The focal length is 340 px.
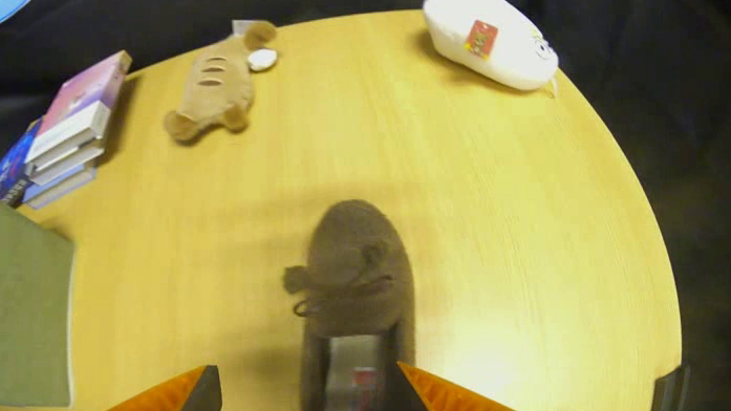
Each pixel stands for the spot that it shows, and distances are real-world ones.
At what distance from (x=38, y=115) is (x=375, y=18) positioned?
3.101ft

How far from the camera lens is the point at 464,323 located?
0.276m

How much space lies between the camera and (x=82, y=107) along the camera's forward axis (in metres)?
0.379

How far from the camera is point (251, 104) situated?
453mm

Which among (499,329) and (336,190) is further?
(336,190)

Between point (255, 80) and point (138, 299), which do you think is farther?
point (255, 80)

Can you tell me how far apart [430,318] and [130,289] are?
33.5 cm

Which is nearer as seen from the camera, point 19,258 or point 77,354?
point 19,258

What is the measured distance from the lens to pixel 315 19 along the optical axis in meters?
0.611

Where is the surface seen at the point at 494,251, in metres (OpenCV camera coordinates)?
(0.123, 0.046, 0.308)

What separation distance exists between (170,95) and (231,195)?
30.4 centimetres

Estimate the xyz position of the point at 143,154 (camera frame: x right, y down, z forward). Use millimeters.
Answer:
(-327, -97, 435)

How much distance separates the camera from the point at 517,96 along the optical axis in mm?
411

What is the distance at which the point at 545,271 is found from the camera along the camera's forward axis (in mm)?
292

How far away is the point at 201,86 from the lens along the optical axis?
395 mm

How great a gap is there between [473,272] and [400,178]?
133mm

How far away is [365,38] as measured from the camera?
52.1 cm
